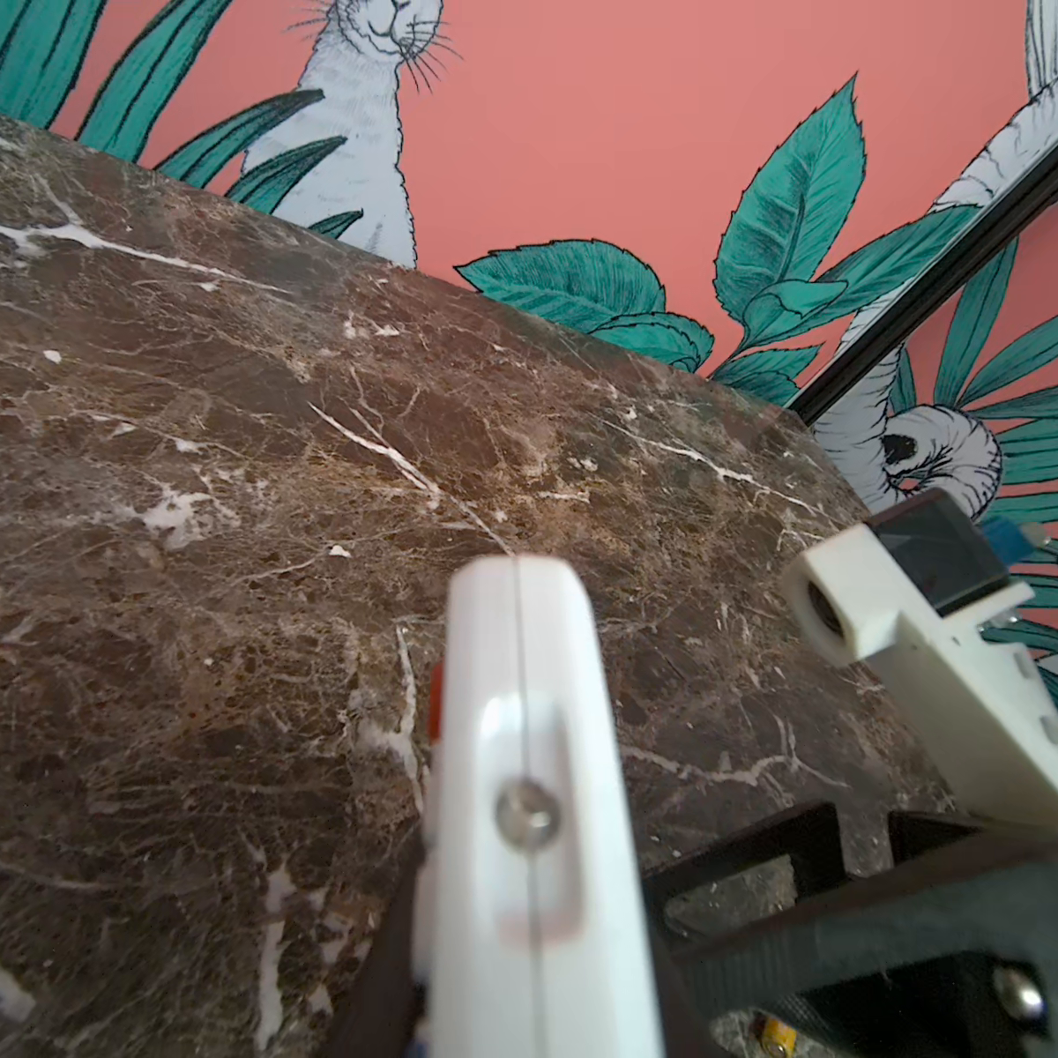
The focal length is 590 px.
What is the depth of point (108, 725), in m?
0.18
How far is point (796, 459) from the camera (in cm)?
65.4
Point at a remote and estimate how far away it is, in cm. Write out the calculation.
Pixel: (534, 805)
Edges: (423, 827), (625, 800)
Size in pixels = √((625 − 423)² + (827 − 800)²) = 204 px
True size ≈ 2.3 cm
Depth = focal length × true size / size in pixels = 590 × 2.3 / 204 = 6.7 cm
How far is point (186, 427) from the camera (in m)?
0.26
